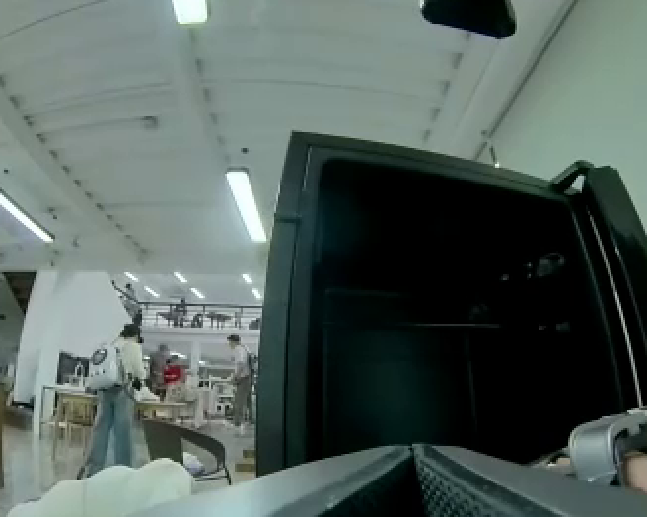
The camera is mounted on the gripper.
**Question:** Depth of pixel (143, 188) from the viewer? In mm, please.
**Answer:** 3599 millimetres

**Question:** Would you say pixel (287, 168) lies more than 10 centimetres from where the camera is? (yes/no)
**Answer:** yes

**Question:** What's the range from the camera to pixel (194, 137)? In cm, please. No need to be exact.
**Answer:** 275 centimetres

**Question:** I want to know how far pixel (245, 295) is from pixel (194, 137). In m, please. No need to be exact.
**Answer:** 2.56 metres

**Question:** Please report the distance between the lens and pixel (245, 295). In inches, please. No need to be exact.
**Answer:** 185 inches

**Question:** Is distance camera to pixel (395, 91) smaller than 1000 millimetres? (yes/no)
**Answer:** no

